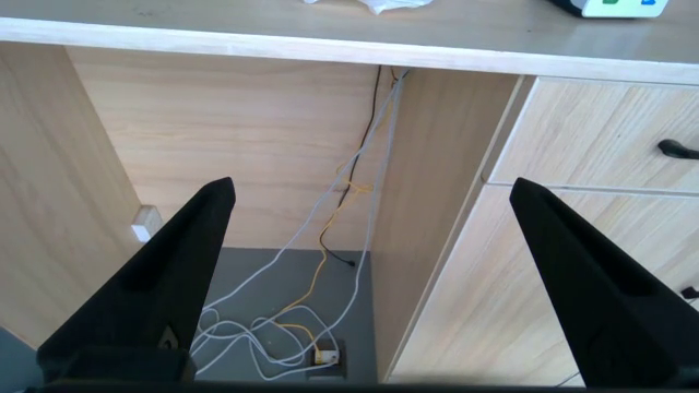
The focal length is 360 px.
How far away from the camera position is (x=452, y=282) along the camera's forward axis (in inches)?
21.62

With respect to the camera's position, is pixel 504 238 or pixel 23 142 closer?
pixel 504 238

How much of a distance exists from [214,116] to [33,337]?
1.957ft

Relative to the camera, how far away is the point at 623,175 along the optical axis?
0.392 meters

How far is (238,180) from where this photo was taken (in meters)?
1.057

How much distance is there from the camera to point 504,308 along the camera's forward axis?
0.610 meters

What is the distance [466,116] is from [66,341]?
44.7cm

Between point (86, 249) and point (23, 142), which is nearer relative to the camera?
point (23, 142)

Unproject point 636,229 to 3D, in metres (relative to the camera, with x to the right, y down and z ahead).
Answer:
(0.355, 0.028, 0.461)

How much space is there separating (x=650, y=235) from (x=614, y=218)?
7.2 cm

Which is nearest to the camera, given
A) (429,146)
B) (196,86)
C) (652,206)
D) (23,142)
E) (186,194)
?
(652,206)

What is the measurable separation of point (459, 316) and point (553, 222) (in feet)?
1.872

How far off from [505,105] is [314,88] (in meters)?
0.573

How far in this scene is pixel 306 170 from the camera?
1018mm

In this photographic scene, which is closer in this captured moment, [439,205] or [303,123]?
[439,205]

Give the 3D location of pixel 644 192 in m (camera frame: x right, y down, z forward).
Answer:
(0.326, -0.016, 0.412)

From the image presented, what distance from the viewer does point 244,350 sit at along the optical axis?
1064 millimetres

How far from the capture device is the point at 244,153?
0.979 metres

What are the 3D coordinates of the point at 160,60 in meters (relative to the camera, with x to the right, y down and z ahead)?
(-0.417, -0.320, 0.802)

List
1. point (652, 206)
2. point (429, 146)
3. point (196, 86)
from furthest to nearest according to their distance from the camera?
point (196, 86) > point (429, 146) > point (652, 206)

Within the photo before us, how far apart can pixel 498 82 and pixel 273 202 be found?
84.1 centimetres

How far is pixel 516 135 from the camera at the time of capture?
0.351 m

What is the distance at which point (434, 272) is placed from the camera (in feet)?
1.836
